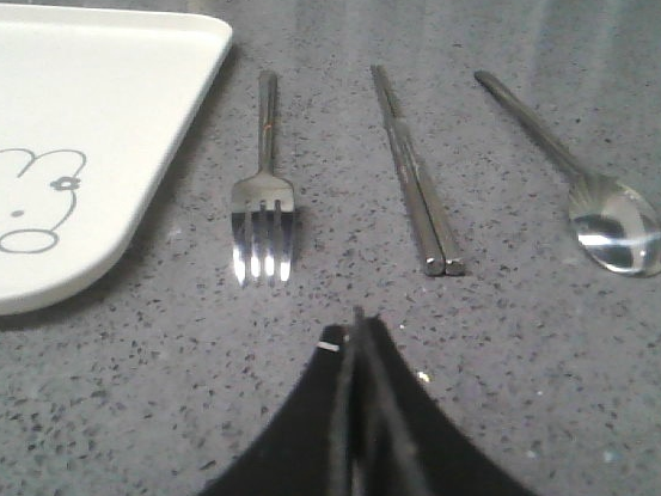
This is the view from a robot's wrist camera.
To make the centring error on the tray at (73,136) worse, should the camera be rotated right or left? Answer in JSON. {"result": "right"}
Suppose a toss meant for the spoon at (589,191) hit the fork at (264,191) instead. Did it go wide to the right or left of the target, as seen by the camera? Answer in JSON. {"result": "left"}
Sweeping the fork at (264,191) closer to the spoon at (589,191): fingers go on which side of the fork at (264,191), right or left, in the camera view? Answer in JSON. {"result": "left"}
